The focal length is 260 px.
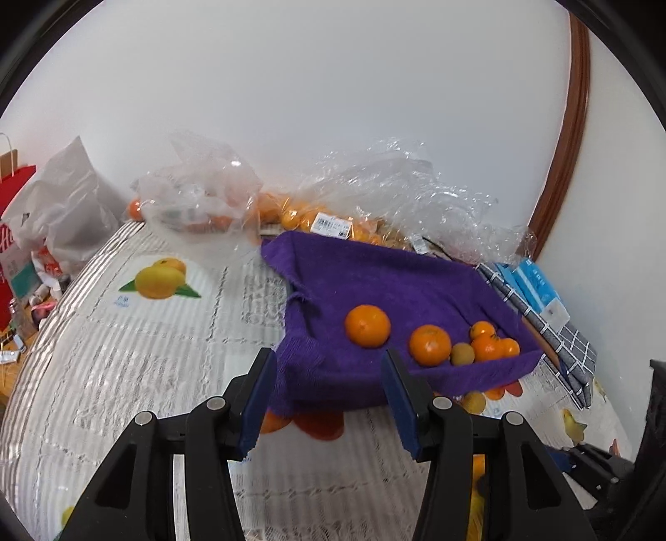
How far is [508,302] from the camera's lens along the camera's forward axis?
0.35m

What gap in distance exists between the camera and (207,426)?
0.207 ft

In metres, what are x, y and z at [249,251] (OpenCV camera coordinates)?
(-0.100, -0.047, 0.312)

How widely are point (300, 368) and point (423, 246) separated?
0.35 meters

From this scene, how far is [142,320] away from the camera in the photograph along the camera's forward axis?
179mm

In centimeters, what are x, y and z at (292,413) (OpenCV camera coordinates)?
(-2.4, 8.2, 15.5)

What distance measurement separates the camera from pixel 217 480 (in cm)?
4.5

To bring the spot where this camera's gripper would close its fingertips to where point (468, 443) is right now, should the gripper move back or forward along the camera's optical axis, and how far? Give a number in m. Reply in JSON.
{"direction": "back", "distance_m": 0.075}

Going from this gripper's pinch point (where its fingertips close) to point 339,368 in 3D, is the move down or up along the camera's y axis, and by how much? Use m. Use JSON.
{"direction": "down", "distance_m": 0.029}

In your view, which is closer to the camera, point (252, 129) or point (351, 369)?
point (351, 369)

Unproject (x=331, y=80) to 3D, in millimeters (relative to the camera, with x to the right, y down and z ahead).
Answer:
(6, -364, 338)

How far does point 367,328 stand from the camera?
215 millimetres

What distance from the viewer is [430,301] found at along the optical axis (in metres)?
0.33

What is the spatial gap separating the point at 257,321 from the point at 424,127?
47.4 centimetres

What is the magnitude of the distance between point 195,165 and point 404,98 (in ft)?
1.32

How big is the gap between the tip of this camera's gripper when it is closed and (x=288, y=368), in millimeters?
32

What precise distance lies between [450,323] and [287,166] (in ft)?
1.20

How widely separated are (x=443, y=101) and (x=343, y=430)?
1.888 ft

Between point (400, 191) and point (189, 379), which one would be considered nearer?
point (189, 379)

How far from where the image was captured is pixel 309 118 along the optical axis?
375 mm

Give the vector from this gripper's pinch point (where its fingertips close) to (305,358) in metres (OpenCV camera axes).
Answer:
(-0.014, 0.008, 0.022)

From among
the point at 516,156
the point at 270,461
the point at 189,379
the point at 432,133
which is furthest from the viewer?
the point at 516,156

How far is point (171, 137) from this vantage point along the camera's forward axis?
7.56 inches

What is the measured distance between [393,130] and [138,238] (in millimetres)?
465

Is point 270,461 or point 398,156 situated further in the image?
point 398,156

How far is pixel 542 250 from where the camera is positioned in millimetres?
582

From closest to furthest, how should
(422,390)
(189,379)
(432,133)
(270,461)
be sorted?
1. (422,390)
2. (270,461)
3. (189,379)
4. (432,133)
